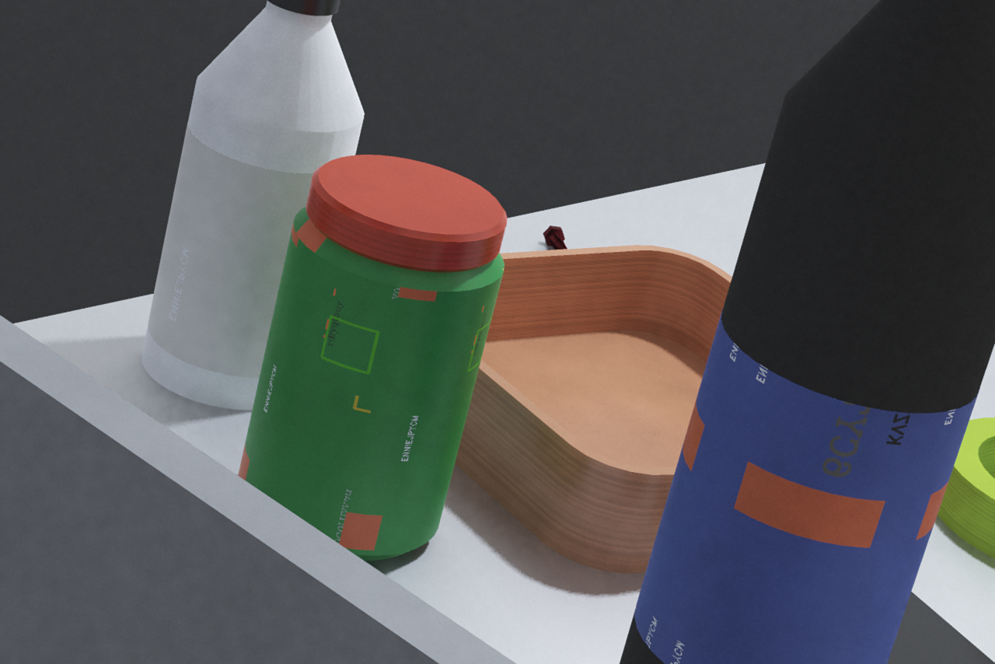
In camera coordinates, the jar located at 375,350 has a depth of 98 centimeters.
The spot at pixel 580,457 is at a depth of 105 centimeters.
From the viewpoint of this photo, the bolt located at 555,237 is 134 centimeters away.
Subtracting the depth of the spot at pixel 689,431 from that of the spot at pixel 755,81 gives 305 centimeters.
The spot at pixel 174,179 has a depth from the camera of 313 centimeters.
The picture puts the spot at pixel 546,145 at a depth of 352 centimeters.
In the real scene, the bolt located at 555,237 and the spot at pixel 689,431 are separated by 43 centimeters, point to point.
